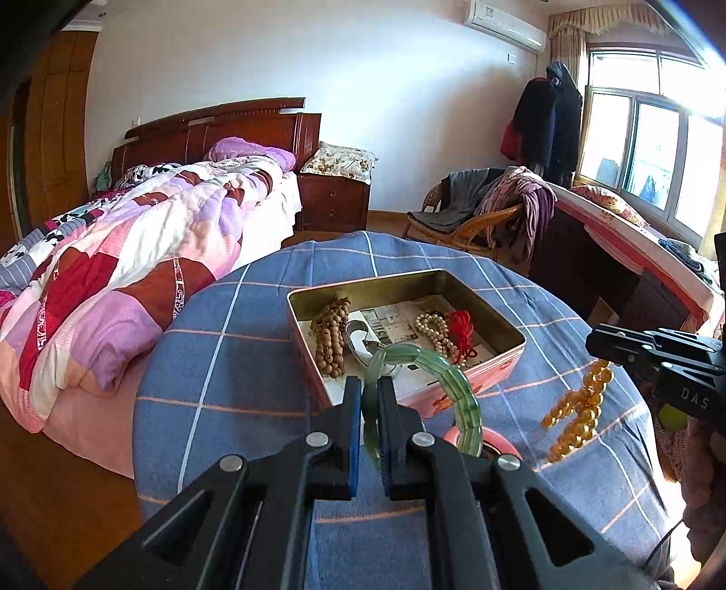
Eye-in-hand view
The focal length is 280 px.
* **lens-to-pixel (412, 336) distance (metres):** 0.296
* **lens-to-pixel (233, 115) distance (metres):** 1.579
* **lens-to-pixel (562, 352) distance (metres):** 0.289
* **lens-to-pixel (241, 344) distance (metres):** 0.252
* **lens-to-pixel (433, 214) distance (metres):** 1.305
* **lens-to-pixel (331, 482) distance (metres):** 0.064
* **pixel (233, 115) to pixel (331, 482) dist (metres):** 2.417
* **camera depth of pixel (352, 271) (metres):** 0.384
